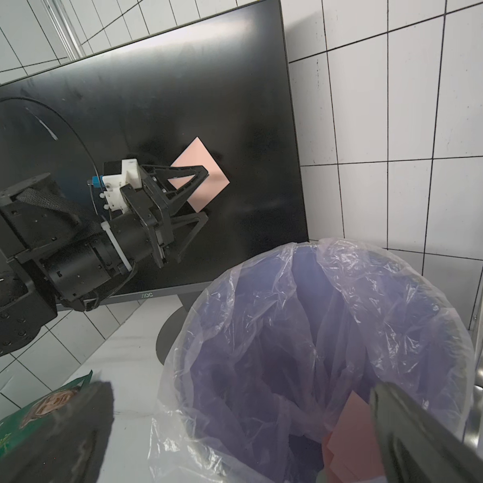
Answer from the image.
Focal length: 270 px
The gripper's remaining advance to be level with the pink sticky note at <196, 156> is 343 millimeters.
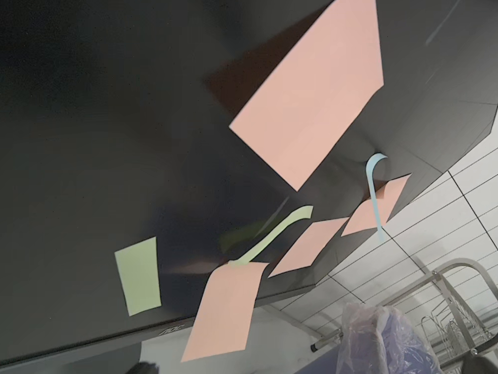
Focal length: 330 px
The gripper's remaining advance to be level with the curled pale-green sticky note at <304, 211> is 165 millimeters.
